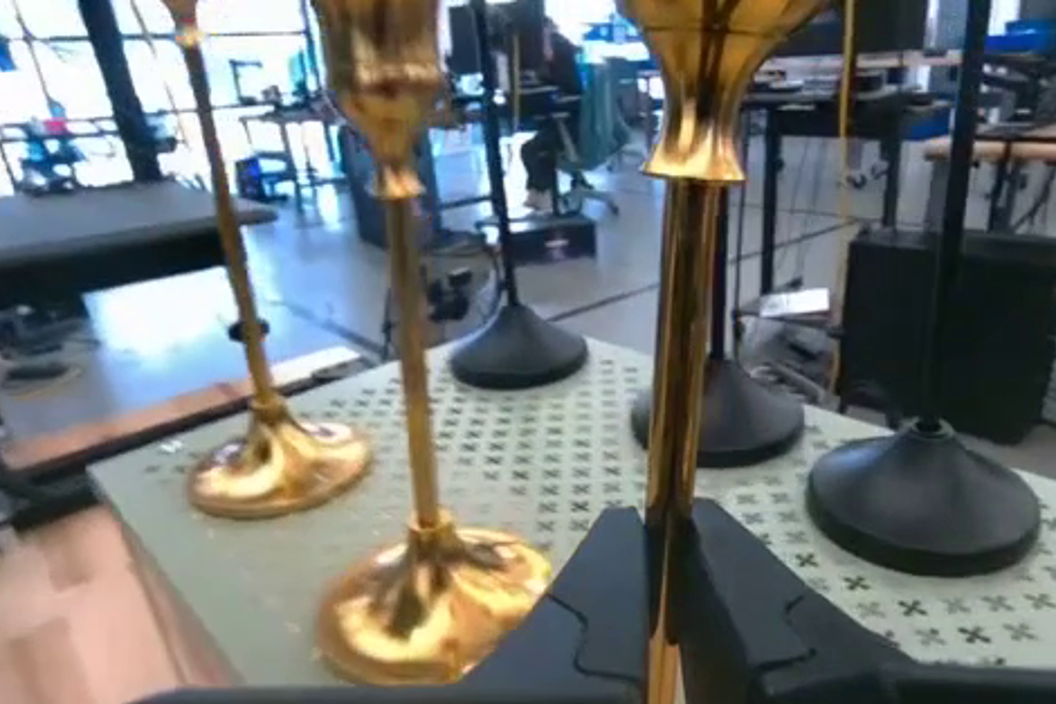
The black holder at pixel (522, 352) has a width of 6 cm.
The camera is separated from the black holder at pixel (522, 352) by 35 cm.
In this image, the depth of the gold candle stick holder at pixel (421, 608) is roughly 19 cm.
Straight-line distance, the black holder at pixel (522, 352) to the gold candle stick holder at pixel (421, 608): 18 cm.
